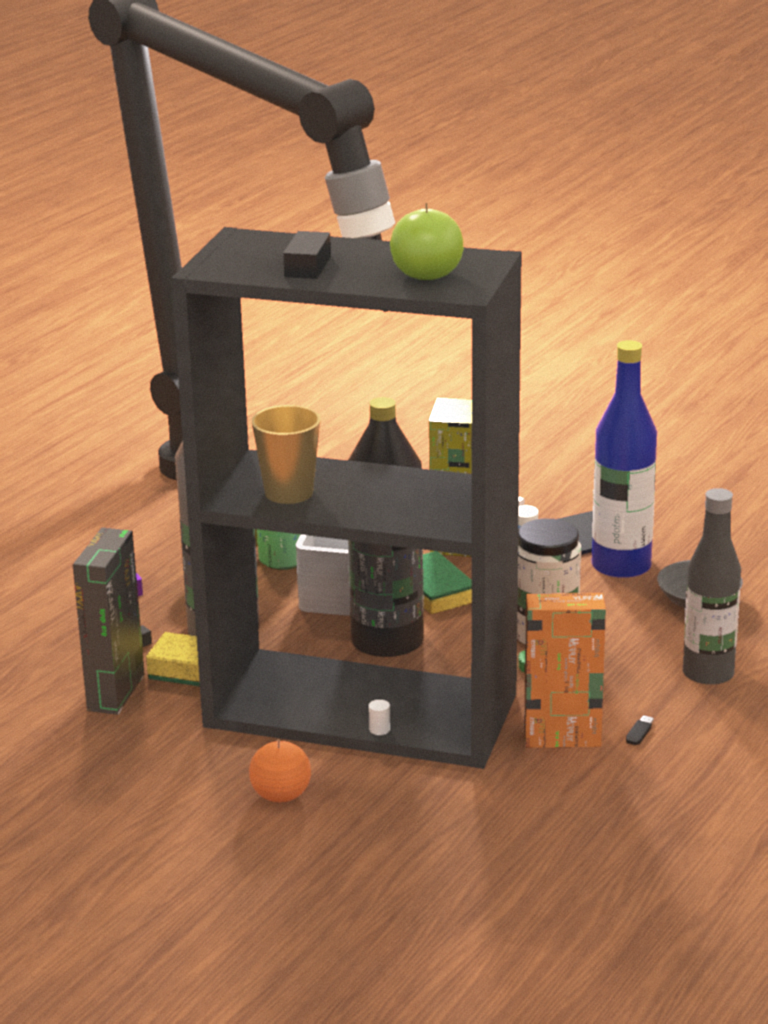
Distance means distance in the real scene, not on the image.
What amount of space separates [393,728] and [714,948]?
18.81 inches

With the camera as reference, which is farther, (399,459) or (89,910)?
(399,459)

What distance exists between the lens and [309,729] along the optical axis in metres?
2.343

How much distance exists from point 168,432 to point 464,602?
0.661 m

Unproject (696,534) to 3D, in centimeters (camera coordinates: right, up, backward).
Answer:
(40.8, -2.9, -276.2)

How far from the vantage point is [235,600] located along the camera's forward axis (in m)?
2.393

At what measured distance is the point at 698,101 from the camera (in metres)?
4.486

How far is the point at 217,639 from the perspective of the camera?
2.348 m

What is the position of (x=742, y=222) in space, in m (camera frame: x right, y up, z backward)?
(0.647, 0.523, -3.816)

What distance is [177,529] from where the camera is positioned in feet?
9.193

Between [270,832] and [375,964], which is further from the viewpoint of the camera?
[270,832]

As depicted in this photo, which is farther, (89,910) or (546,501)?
(546,501)

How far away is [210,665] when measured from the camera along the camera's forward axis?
7.661ft

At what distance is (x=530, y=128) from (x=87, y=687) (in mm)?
2271

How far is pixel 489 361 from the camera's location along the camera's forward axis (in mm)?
2088

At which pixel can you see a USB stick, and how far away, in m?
[639, 731], 2.340 m

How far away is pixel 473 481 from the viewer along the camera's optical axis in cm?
213.7

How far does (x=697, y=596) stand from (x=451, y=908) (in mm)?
517

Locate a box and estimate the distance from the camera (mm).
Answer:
(564,670), 2282 mm
